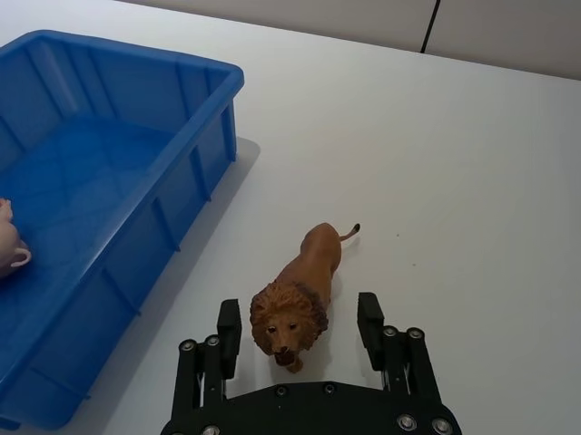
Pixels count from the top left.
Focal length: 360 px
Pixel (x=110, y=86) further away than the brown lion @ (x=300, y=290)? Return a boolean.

True

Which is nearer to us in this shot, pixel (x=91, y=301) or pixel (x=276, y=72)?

Pixel (x=91, y=301)

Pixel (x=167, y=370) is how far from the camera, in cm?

18.8cm

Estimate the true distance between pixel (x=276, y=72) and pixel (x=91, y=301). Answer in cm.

31.0cm

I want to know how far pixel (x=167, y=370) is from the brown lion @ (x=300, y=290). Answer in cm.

9.6cm

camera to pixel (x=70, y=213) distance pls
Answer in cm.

25.1cm

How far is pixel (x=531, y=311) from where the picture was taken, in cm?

21.8cm

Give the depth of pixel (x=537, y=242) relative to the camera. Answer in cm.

25.2cm

